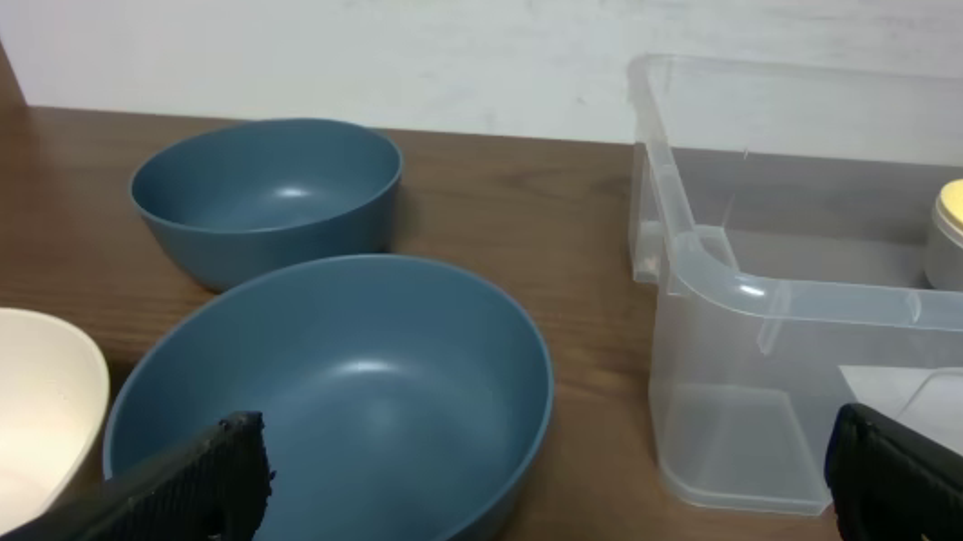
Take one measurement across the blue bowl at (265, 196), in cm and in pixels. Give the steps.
Actual size ≈ 15.7 cm
Edges: (150, 227), (401, 163)
Size in the image = √((401 − 150)² + (227 − 163)²) = 259 px
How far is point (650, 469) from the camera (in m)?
0.28
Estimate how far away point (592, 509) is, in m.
0.27
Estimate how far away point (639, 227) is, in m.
0.40
